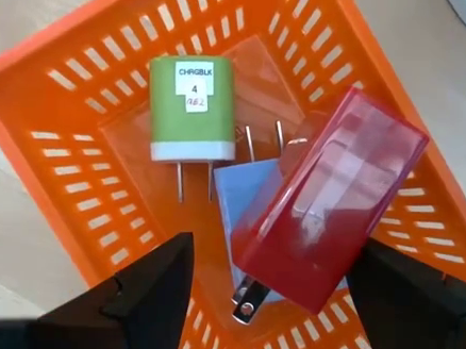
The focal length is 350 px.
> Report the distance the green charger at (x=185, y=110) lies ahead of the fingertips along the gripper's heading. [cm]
3.0 cm or so.
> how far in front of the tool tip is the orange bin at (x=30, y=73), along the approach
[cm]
Approximately 1.7 cm.
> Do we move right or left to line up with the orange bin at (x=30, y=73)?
Looks like left.
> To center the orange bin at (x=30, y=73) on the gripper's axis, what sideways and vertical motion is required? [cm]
Go 7.6 cm to the left and 5.2 cm up.
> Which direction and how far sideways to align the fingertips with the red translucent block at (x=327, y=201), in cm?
About 1.1 cm to the right.
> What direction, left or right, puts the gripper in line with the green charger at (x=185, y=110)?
It's left for the green charger at (x=185, y=110).
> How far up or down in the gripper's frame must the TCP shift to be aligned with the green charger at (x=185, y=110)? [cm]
It's 3.8 cm up.
